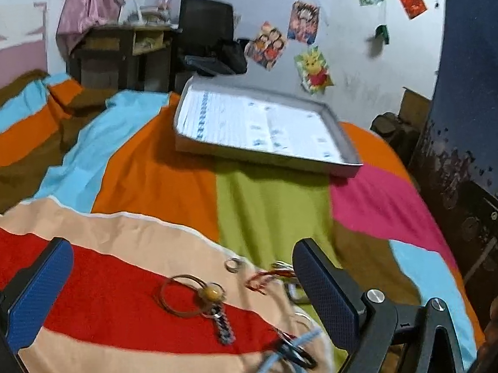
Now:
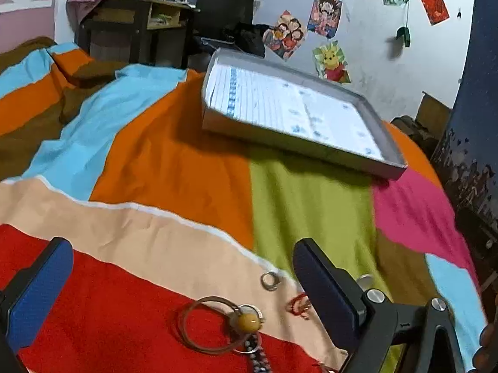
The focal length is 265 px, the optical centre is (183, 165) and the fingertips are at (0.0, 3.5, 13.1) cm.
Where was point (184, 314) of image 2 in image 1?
[164, 289]
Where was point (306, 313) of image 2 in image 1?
[264, 289]
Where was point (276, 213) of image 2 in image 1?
[238, 213]
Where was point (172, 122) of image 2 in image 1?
[153, 145]
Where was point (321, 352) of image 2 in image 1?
[278, 320]
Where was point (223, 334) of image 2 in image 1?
[194, 303]
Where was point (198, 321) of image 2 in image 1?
[174, 293]
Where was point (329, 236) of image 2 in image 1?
[286, 229]
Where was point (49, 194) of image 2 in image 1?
[60, 209]
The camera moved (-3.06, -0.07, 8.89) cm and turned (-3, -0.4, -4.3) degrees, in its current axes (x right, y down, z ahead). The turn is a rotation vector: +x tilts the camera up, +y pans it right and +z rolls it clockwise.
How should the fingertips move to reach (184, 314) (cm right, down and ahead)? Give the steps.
Same point in image 1: (164, 289)
Lens distortion: too large to triangulate
Depth ≈ 18.9 cm
Right of the camera ≈ 0.1 cm
Down from the camera ≈ 12.0 cm
From the fingertips = (right, down, depth) - fingertips = (0.1, 12.0, 18.9) - (0.0, 3.5, 13.1) = (0.1, 8.5, 5.8) cm
Between the fingers? no
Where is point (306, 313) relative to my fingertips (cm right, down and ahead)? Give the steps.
Same point in image 1: (264, 289)
Lens distortion: too large to triangulate
Depth ≈ 21.1 cm
Right of the camera ≈ 12.2 cm
Down from the camera ≈ 14.6 cm
From the fingertips = (right, down, depth) - fingertips = (12.2, 14.6, 21.1) - (0.0, 3.5, 13.1) = (12.2, 11.1, 8.0) cm
Between the fingers? no
